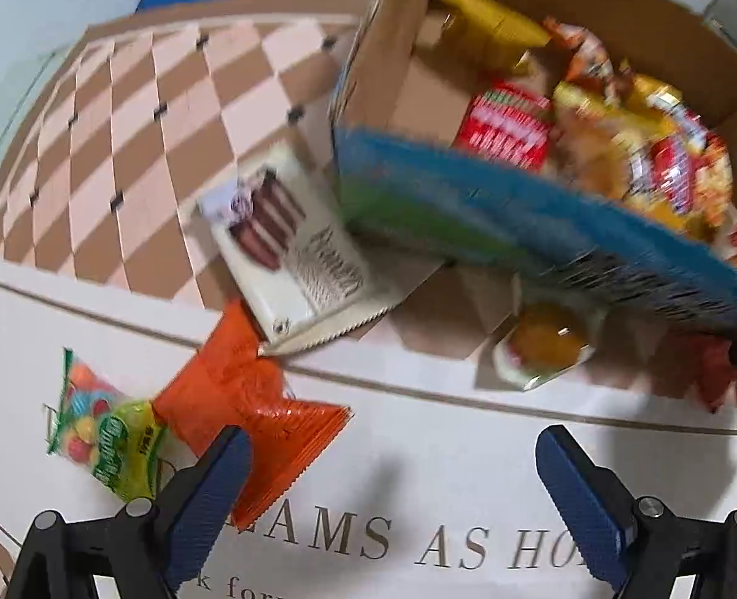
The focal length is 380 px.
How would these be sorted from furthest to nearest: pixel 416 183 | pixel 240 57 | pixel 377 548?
pixel 240 57 > pixel 377 548 > pixel 416 183

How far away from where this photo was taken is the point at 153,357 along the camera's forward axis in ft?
0.658

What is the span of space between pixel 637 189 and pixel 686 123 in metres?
0.130

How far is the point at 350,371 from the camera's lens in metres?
0.200

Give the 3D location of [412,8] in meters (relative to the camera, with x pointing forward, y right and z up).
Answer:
(0.193, 0.025, 0.193)

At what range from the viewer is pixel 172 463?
187 mm

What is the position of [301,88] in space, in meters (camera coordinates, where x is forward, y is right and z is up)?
(0.241, -0.050, 0.154)

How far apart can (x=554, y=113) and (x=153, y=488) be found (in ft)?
1.146

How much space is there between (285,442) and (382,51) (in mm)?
192

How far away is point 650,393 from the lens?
0.644 ft

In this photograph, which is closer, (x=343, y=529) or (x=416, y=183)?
(x=416, y=183)

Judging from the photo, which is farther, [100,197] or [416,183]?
[100,197]

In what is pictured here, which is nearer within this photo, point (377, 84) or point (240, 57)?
point (377, 84)

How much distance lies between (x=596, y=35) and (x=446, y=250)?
0.258m

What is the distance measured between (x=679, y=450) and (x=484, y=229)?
0.742 feet

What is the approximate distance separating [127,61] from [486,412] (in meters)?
0.431

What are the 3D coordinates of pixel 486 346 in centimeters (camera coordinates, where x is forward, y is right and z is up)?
(20.3, 6.6, -2.6)

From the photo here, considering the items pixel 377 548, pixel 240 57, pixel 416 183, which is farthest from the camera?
pixel 240 57

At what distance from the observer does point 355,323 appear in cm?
18.5

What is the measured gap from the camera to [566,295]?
0.194 m

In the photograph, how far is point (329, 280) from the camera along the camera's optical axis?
0.598 ft

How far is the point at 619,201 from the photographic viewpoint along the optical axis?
0.582 ft

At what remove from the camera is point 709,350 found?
0.608 ft
